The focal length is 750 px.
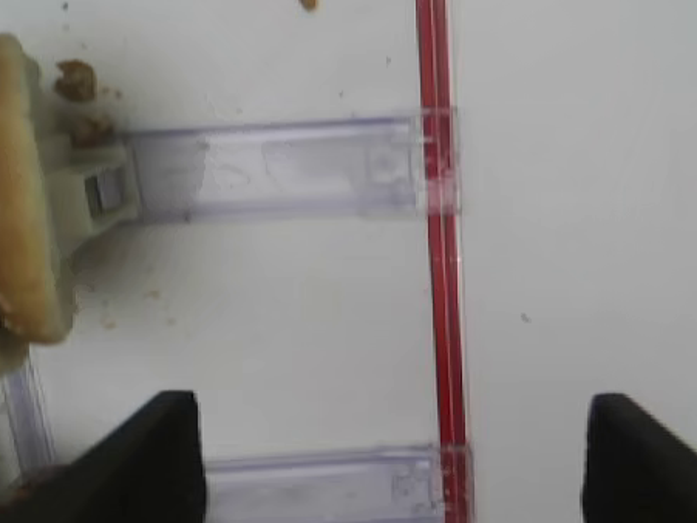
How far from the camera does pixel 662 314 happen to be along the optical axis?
281mm

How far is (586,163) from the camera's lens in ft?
0.872

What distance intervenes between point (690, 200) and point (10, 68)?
0.222m

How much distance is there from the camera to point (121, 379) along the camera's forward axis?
30.0cm

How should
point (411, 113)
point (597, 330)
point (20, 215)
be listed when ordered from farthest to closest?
point (597, 330)
point (411, 113)
point (20, 215)

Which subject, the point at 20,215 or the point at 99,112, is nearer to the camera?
the point at 20,215

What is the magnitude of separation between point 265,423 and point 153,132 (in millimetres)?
119

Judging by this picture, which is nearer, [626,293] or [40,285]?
[40,285]

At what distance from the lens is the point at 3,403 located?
30.3 centimetres

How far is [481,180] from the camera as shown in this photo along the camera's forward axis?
10.62 inches

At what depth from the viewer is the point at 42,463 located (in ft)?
1.010

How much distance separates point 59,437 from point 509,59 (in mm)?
224

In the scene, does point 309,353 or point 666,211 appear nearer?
point 666,211

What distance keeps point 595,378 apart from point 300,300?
0.388 feet

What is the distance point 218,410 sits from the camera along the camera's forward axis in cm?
30.1

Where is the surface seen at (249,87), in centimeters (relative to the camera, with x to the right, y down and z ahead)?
(-3.4, -6.1, 26.4)

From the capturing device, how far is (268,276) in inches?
11.20

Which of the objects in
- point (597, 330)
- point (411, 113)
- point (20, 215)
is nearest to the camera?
point (20, 215)

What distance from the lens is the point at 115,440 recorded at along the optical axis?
0.333ft

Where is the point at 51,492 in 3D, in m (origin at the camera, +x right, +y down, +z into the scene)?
(-0.034, 0.026, 0.089)

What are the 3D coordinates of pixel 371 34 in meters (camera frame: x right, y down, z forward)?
(0.008, -0.078, 0.257)

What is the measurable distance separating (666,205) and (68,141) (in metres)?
0.212

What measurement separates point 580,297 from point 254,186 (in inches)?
5.05
